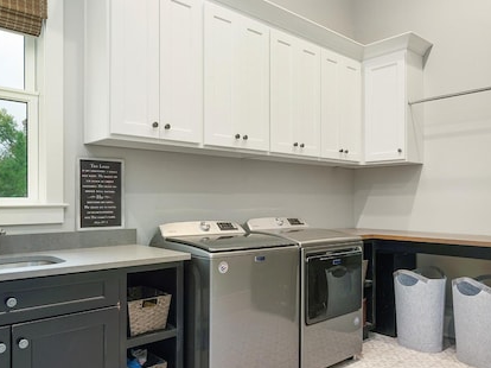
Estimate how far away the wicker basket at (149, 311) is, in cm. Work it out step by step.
Opposite edges: (138, 285), (138, 336)
Physical span ≈ 25.6 cm
Span in pixels = 336 - 285 = 51 px
Focal length ≈ 430 px
Distance from the camera = focal length × physical span / span in pixels = 430 × 25.6 / 51 = 215.8 cm
